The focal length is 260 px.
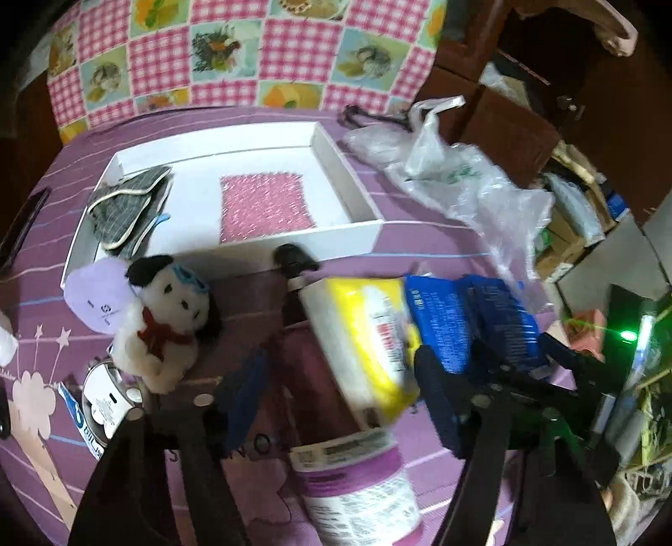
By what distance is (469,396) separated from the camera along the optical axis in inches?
2.86

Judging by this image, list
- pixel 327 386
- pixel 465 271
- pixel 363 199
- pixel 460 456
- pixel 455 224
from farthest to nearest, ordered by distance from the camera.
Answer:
pixel 455 224
pixel 465 271
pixel 363 199
pixel 327 386
pixel 460 456

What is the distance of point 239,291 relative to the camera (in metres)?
0.180

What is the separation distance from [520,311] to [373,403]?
213 mm

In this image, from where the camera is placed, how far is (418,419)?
0.155m

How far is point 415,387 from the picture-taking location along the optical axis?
0.107 meters

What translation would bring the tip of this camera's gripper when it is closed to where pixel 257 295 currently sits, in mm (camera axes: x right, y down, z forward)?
(-61, -25, 51)

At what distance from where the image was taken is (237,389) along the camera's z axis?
0.077 metres

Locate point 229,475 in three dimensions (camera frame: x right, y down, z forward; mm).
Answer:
(-67, 116, 111)

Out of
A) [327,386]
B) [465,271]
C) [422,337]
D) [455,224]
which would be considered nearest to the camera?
[327,386]

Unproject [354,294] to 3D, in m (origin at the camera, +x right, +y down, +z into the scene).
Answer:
(0.005, 0.005, 0.112)

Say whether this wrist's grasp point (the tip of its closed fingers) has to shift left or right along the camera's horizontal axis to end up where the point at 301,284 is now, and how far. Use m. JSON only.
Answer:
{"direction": "left", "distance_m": 0.025}

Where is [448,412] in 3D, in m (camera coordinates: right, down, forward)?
(0.035, 0.042, 0.071)

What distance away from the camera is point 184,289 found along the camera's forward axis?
13.1cm

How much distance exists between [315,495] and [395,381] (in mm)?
65

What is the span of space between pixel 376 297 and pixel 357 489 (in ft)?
0.293

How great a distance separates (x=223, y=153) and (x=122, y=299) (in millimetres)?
212

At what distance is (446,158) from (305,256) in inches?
7.82

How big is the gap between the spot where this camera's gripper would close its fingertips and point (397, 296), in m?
0.048

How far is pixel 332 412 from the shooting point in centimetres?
10.3

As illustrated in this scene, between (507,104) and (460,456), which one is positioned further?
(507,104)

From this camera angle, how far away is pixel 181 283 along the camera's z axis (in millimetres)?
130

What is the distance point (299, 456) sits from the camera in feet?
0.317

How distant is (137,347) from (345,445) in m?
0.110

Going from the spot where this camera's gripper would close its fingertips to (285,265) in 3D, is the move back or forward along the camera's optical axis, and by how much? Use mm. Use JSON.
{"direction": "forward", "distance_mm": 36}

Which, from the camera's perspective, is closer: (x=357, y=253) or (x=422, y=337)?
(x=422, y=337)

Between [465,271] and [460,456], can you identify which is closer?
[460,456]
